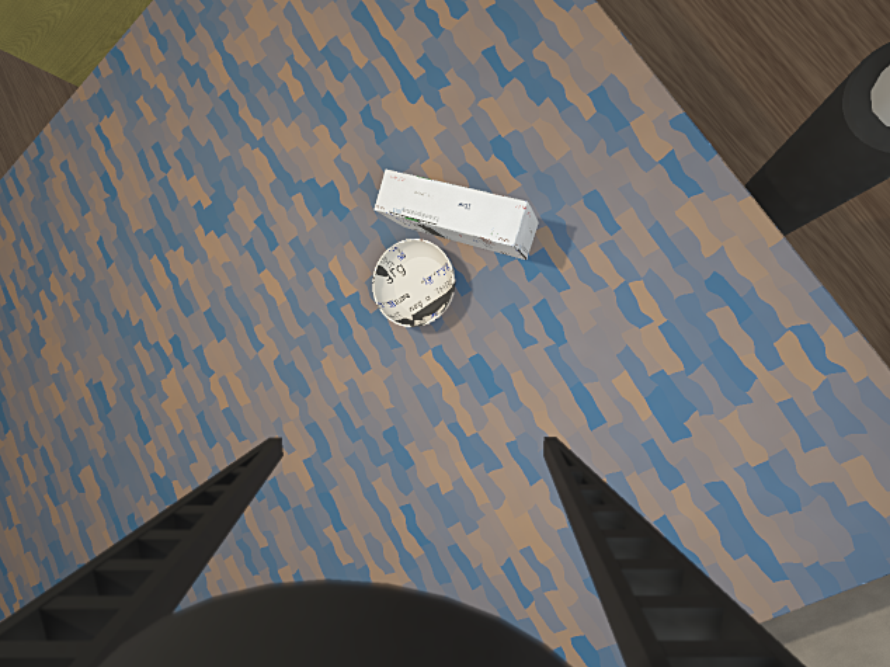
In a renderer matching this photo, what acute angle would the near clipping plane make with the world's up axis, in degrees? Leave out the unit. 71
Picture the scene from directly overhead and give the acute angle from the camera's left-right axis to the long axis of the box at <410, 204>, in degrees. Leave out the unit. 18
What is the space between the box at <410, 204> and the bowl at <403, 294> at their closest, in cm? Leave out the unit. 1.0
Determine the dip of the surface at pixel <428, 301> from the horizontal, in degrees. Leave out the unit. 0
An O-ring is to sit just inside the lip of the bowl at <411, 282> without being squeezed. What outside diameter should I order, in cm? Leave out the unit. 8.5
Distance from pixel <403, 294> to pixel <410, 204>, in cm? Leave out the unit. 10.5
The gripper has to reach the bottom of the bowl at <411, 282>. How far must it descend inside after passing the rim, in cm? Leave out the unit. 2.3
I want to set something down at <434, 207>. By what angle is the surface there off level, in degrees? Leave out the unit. 0
